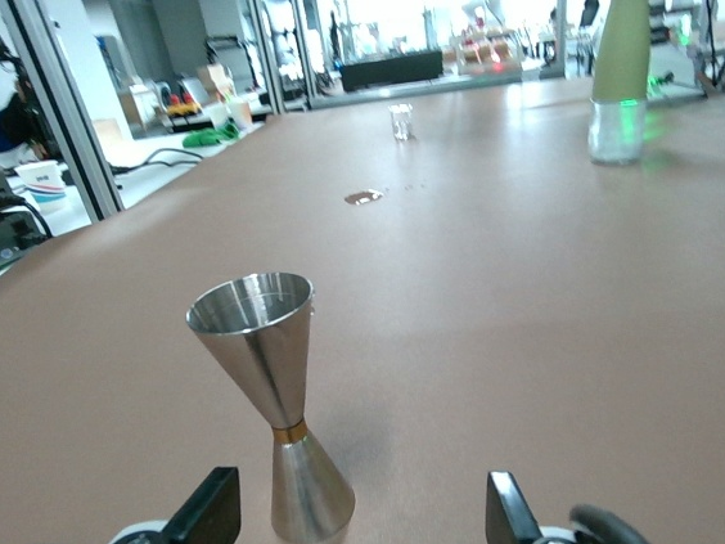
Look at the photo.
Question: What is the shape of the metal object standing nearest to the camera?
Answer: It has an hourglass shape, with two cones joined at a narrow waist.

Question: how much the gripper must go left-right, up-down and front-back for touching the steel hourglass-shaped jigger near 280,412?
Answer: 3.5 centimeters left; 1.9 centimeters up; 3.9 centimeters forward

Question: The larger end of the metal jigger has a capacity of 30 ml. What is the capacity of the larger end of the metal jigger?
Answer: 30 ml

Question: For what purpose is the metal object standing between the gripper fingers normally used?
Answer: It is a jigger, which is normally used to measure liquids when preparing drinks.

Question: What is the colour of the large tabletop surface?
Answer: The tabletop surface is brown.

